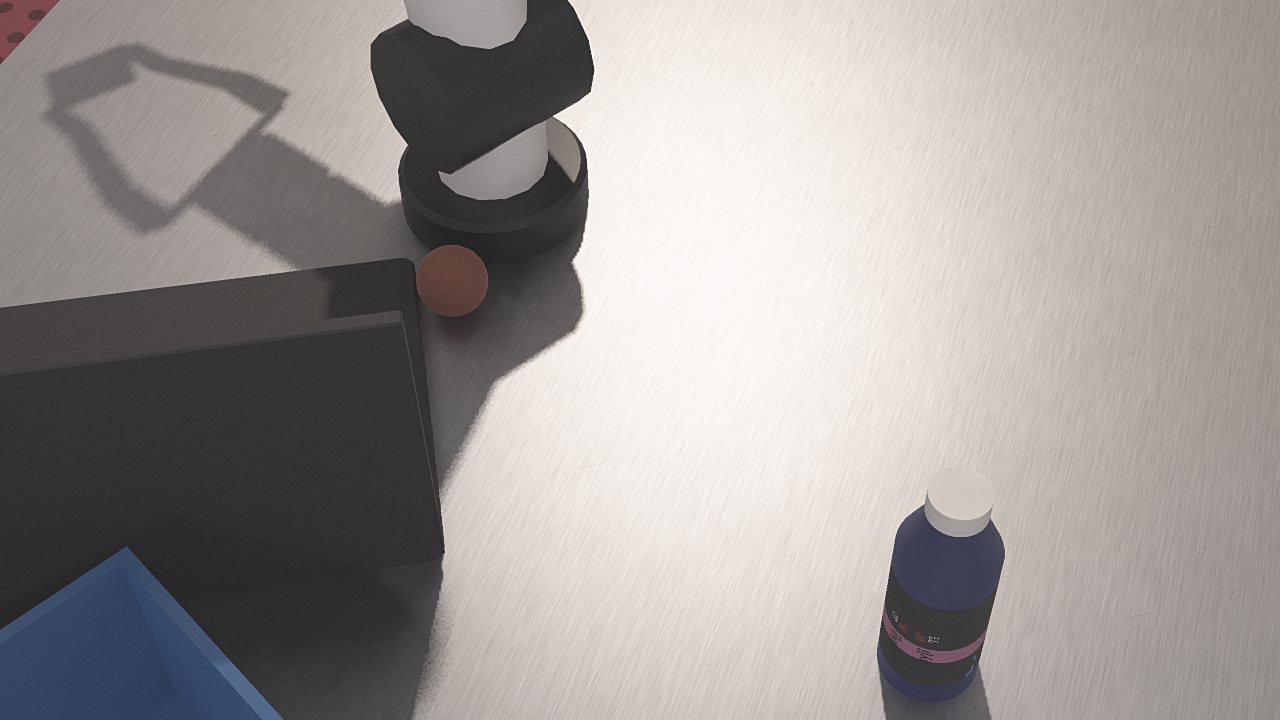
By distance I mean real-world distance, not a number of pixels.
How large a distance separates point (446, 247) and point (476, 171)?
52 millimetres

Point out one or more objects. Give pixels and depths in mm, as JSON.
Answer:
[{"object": "laptop", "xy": [218, 433], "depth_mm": 802}, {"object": "bottle", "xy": [941, 588], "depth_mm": 794}]

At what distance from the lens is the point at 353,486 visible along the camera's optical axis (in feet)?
2.806

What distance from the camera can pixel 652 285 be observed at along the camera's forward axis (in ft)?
3.478

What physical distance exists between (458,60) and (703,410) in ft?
0.794

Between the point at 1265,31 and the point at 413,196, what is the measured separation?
1.998ft

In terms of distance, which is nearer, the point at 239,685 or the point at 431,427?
the point at 239,685

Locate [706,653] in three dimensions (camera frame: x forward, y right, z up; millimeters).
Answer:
(888, 34, -150)

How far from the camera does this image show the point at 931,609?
80.7 centimetres

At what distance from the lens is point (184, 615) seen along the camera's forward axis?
766 millimetres

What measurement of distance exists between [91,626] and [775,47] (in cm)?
63.8

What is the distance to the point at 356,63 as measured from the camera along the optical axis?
1205 millimetres

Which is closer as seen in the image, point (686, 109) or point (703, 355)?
point (703, 355)

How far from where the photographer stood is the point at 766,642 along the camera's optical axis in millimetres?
892

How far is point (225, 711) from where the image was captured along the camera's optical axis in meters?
0.790

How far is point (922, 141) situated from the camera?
44.99 inches

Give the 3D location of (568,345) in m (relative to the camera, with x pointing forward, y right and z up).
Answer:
(1.029, -0.042, 0.009)

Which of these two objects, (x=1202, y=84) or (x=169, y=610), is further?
(x=1202, y=84)
